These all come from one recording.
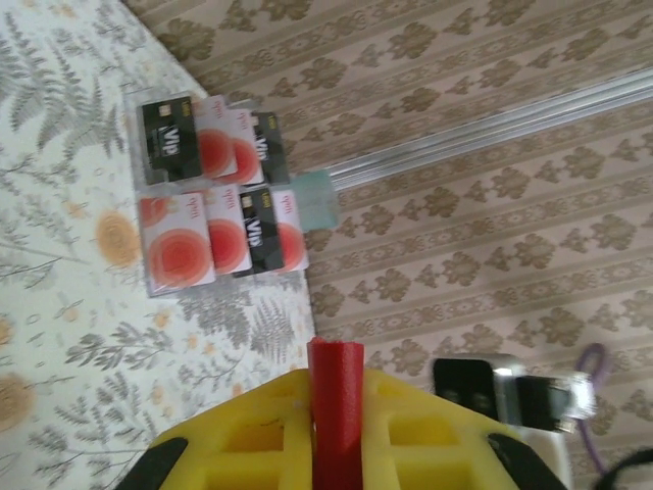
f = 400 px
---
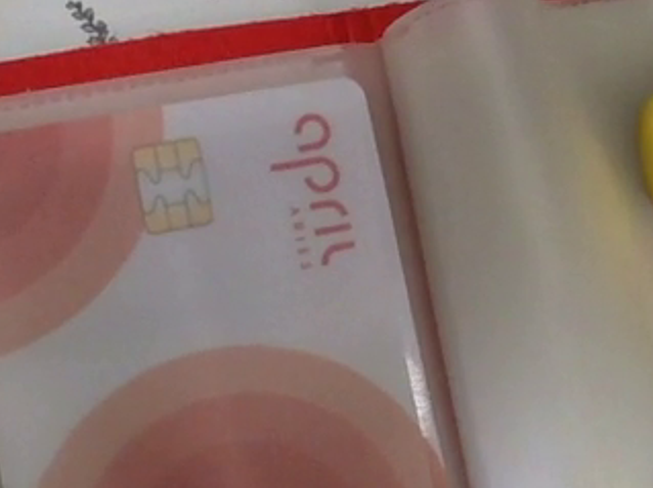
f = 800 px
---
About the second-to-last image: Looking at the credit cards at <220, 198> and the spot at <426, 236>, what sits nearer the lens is the credit cards at <220, 198>.
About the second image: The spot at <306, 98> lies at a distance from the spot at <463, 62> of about 0.8 inches.
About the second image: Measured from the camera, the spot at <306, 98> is 4.4 inches away.
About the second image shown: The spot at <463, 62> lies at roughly 4.3 inches from the camera.
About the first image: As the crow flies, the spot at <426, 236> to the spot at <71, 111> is 24.9 inches.
